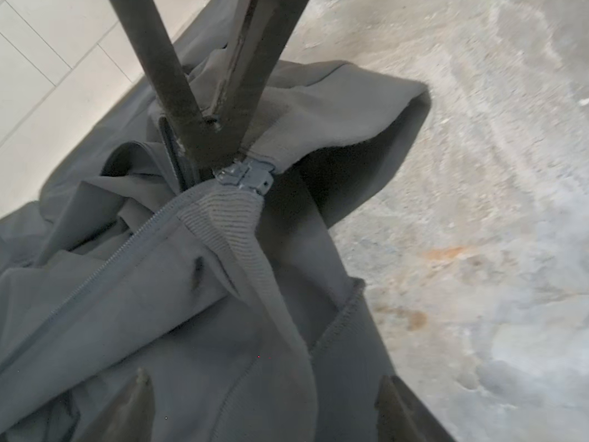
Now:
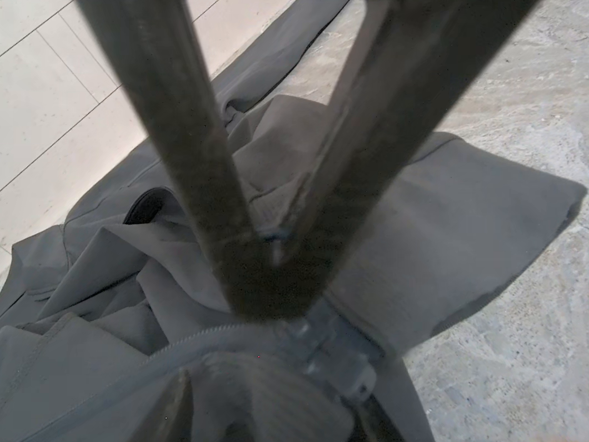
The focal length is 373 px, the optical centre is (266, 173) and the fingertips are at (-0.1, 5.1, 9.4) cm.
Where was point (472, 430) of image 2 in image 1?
[377, 260]
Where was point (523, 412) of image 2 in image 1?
[408, 241]
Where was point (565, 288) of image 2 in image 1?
[436, 160]
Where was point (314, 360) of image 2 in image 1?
[241, 182]
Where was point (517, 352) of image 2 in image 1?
[405, 207]
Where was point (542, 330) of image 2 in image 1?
[421, 190]
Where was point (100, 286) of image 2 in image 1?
[84, 235]
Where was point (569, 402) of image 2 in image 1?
[436, 228]
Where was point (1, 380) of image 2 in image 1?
[12, 308]
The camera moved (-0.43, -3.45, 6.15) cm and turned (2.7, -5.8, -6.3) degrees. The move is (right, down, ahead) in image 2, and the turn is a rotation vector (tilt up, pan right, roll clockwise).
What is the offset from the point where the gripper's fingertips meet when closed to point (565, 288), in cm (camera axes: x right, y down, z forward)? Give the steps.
Same point in image 1: (436, 160)
Lens distortion: small, but non-square pixels can throw off triangulation
Estimated depth: about 18.2 cm
Right of the camera: about 14.7 cm
Down from the camera: about 5.2 cm
From the fingertips = (right, down, depth) - fingertips = (14.7, 5.2, 18.2) - (-0.1, 5.1, 9.4) = (14.8, 0.1, 8.8) cm
Between the fingers? no
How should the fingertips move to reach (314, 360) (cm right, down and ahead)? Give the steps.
Same point in image 1: (241, 182)
Lens distortion: small
Without the rotation = (241, 182) rotated by (-2.7, 5.8, 6.3) degrees = (277, 199)
Disparity in y = 199 - 360 = -161 px
Pixels from centre = 199 - 173 = 26 px
Depth = (focal length * move down - pixels from centre * move ahead) / disparity = (373 * (-3.45) - 26 * 6.15) / (-161) = (-1286.85 - 159.9) / (-161) = -1446.75 / (-161) = 9.0 cm
Right of the camera: about 1.2 cm
Down from the camera: about 4.2 cm
From the fingertips = (right, down, depth) - fingertips = (1.2, 4.2, 9.0) - (-0.1, 5.1, 9.4) = (1.3, -0.9, -0.4) cm
Between the fingers? yes
